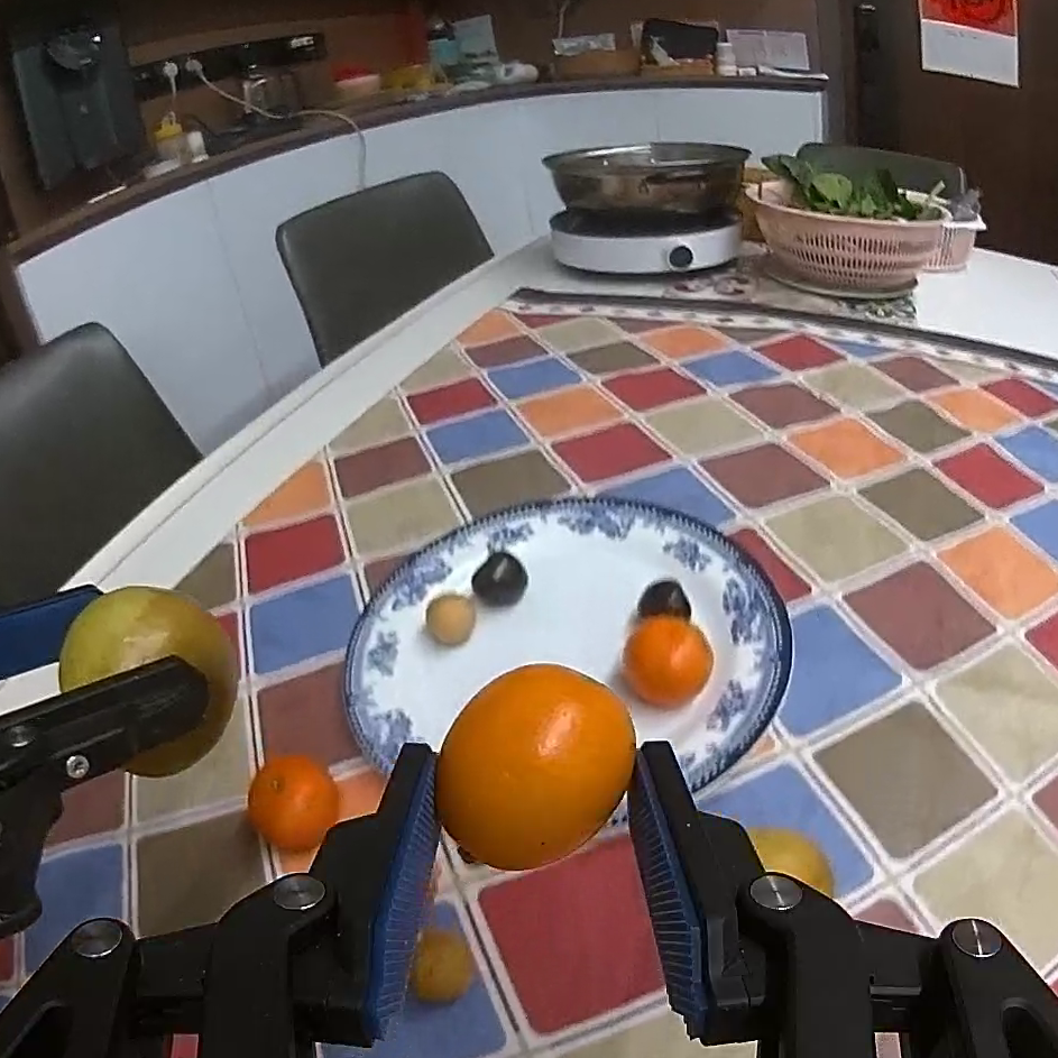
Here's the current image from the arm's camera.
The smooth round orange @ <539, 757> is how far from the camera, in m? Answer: Depth: 0.106 meters.
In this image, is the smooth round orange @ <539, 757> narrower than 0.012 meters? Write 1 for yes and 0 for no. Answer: 0
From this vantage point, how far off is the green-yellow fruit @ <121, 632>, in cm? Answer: The camera is 13.5 centimeters from the green-yellow fruit @ <121, 632>.
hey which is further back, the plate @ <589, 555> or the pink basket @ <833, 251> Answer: The pink basket is deeper.
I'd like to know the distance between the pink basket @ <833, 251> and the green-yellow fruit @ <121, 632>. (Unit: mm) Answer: Best guess: 729 millimeters.
